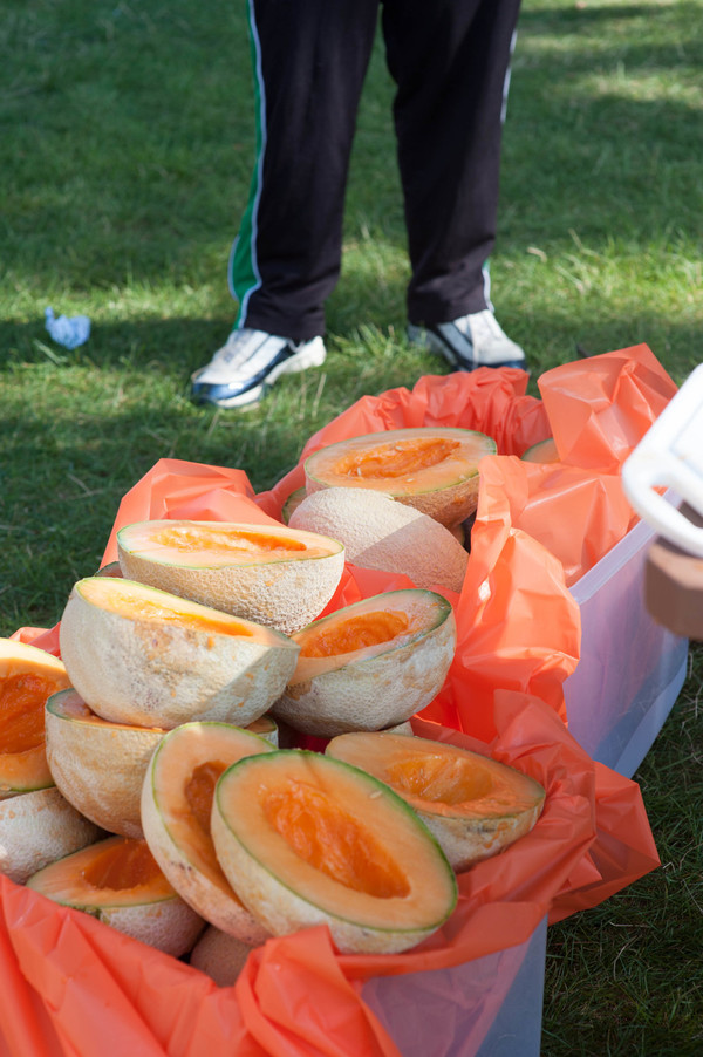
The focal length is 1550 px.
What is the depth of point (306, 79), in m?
1.81
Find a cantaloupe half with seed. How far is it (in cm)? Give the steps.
Location: (329, 853)
Opposite edges: (217, 788), (444, 919)
Size in pixels = √((444 − 217)² + (919 − 788)²) = 262 px
Real size ≈ 17.6 cm
Depth = focal length × real size / size in pixels = 1550 × 17.6 / 262 = 104.1 cm
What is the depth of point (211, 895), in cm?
103.4
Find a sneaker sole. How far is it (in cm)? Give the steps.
Location: (266, 384)
Opposite edges: (198, 402), (326, 350)
Size in pixels = √((326 − 198)² + (402 − 350)²) = 138 px
Real size ≈ 18.6 cm
Depth = focal length × real size / size in pixels = 1550 × 18.6 / 138 = 208.9 cm
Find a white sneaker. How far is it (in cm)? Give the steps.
Location: (252, 367)
Opposite edges: (192, 389), (322, 341)
Size in pixels = √((322 − 192)² + (389 − 341)²) = 139 px
Real size ≈ 18.0 cm
Depth = focal length × real size / size in pixels = 1550 × 18.0 / 139 = 200.7 cm
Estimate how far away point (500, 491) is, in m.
1.35
